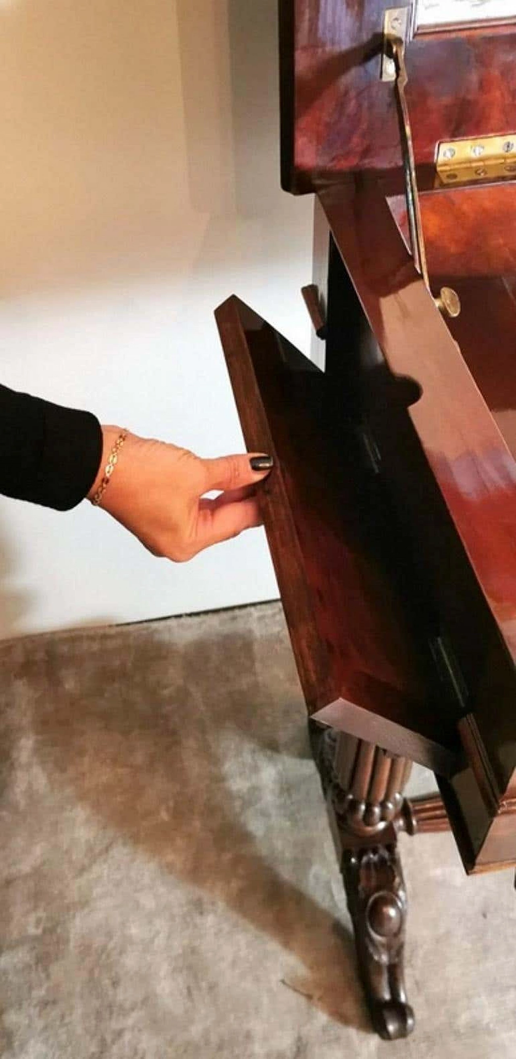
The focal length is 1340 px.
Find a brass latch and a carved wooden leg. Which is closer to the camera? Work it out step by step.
Brass latch: at (408, 158), depth ≈ 84.9 cm
Carved wooden leg: at (371, 864), depth ≈ 126.4 cm
Comparison: 84.9 < 126.4
Answer: brass latch
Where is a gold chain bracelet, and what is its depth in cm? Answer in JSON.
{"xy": [109, 467], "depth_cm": 94.1}
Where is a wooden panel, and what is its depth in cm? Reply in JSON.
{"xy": [333, 552], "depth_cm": 85.3}
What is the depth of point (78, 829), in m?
1.410
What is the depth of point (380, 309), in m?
0.812
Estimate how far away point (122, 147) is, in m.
1.056
